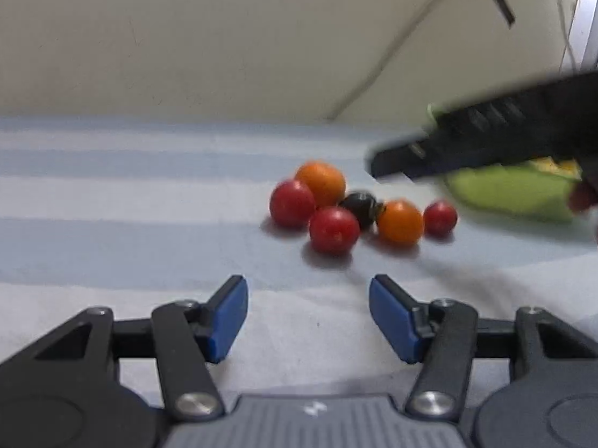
**Given the location of the small orange at (321, 177), what camera-frame translation (left/right, up/down, forward/back) would bring the red tomato at (333, 228) to it? Measure in m.**
Left by 0.006 m, up by 0.030 m, forward by 0.044 m.

**Based on the photo, is the red tomato at (333, 228) too wide to grip with fingers that open to 0.04 m? True or false?**
False.

